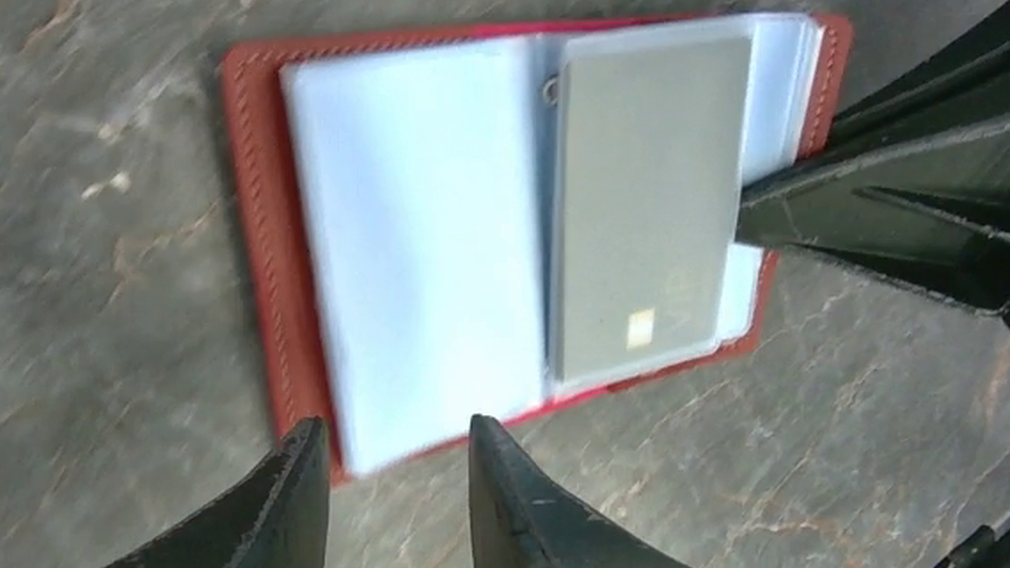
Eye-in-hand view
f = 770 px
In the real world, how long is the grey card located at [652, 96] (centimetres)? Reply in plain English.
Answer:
The maximum extent of the grey card located at [652, 96] is roughly 8.7 cm.
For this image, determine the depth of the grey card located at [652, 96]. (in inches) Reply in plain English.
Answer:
In this image, the depth of the grey card located at [652, 96] is roughly 7.3 in.
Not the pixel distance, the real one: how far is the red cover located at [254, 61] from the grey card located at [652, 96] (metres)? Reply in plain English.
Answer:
From the red cover located at [254, 61] to the grey card located at [652, 96] it is 0.095 m.
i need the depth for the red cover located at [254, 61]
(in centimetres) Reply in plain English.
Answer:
The red cover located at [254, 61] sits 16.0 cm from the camera.
